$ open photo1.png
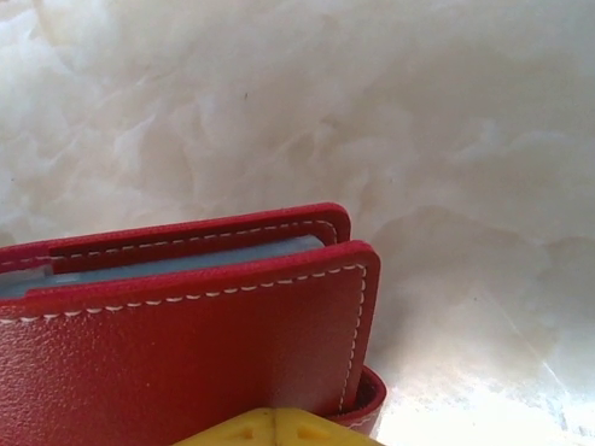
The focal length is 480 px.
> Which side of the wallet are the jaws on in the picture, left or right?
Right.
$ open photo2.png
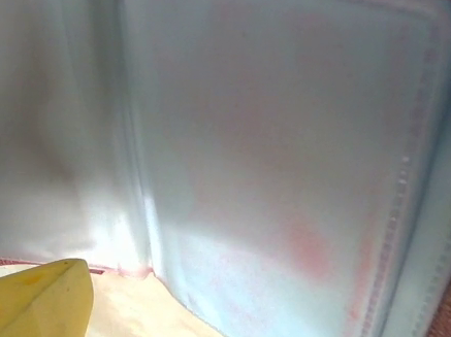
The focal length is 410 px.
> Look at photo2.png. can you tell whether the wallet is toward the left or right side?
Right.
